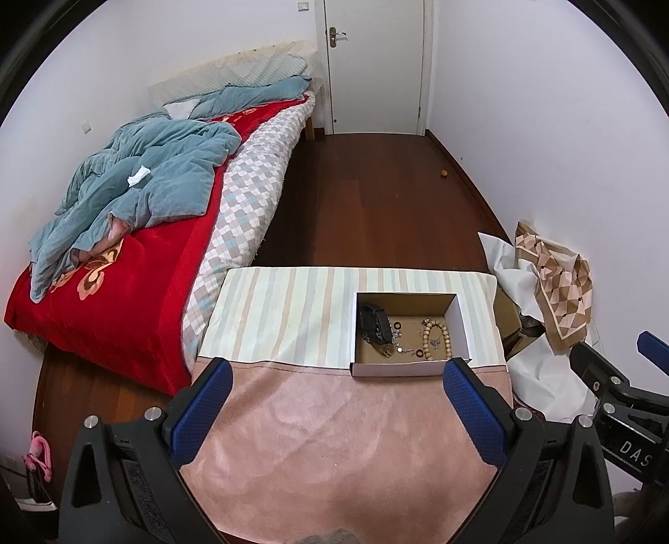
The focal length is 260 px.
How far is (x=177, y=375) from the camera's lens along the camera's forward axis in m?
0.436

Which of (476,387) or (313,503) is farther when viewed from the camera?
(313,503)

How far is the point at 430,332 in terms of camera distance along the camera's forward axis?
436 mm

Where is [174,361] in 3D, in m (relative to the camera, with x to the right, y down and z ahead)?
(-0.320, 0.154, 0.420)

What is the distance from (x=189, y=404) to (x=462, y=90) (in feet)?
6.391

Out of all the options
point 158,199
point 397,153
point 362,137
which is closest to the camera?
point 158,199

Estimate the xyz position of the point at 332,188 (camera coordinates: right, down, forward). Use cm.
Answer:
(-2.2, -59.0, 150.1)

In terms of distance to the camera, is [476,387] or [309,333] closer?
[476,387]

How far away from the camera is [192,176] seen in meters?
0.609

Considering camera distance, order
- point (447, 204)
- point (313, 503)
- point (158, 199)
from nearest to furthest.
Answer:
point (313, 503), point (158, 199), point (447, 204)

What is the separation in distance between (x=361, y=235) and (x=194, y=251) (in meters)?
0.862

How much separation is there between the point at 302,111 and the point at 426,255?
110.3 centimetres

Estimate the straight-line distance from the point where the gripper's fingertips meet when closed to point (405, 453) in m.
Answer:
0.306

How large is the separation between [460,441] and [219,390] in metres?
0.388

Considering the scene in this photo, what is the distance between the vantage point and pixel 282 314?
1.553ft

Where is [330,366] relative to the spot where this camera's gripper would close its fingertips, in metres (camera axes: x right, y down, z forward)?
(-0.009, 0.101, 0.279)

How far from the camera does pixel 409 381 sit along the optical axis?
15.20 inches

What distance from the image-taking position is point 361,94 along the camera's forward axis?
175.2 centimetres

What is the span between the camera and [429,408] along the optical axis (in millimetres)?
356

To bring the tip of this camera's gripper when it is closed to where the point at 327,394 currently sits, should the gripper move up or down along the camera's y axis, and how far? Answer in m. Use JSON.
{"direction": "down", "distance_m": 0.141}

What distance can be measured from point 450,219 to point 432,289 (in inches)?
39.00

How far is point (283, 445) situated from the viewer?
33.2 centimetres

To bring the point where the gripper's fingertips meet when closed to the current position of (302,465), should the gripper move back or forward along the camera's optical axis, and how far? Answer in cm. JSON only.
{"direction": "forward", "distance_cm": 18.1}

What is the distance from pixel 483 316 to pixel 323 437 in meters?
0.369

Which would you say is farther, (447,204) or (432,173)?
(432,173)

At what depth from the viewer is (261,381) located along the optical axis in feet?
1.278

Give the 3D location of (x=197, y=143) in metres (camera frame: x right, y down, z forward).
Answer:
(-0.509, -0.517, 0.737)
